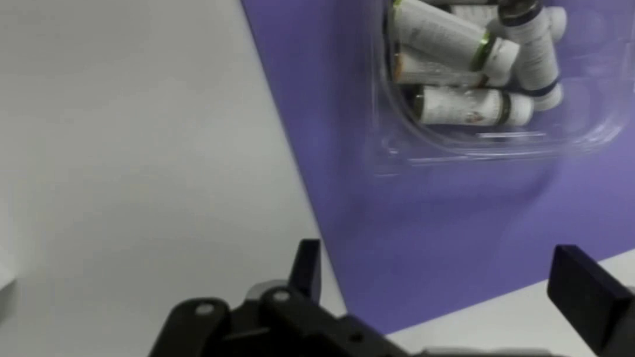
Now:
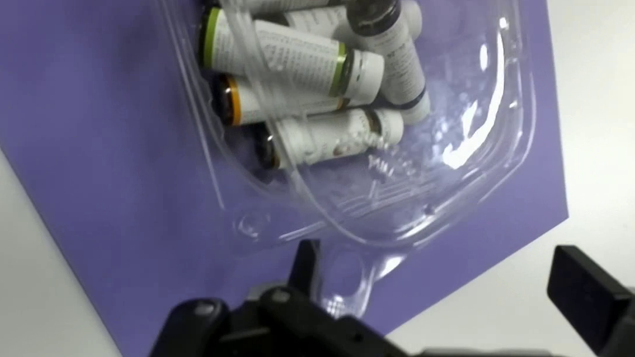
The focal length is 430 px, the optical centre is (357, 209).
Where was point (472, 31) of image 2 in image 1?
[617, 36]
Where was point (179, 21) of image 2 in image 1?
[372, 8]
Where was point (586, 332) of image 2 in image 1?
on the gripper
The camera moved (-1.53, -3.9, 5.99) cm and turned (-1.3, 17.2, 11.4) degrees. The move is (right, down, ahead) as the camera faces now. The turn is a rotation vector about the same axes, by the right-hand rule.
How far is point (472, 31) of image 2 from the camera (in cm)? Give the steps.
In image 1: (617, 36)
Lens distortion: small
With the camera's turn undone = (617, 36) rotated by (1.3, -17.2, -11.4) degrees = (432, 13)
Parallax in x = 432 - 472 = -40 px
Pixels from centre = 432 - 357 = 75 px
Depth = (focal length * move right - pixels from centre * move ahead) / parallax = (430 * (-1.53) - 75 * 5.99) / (-40) = (-657.9 - 449.25) / (-40) = -1107.15 / (-40) = 27.7 cm
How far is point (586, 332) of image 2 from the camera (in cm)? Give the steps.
In image 1: it moves with the camera, so can't triangulate
Depth by eye ≈ 13.6 cm
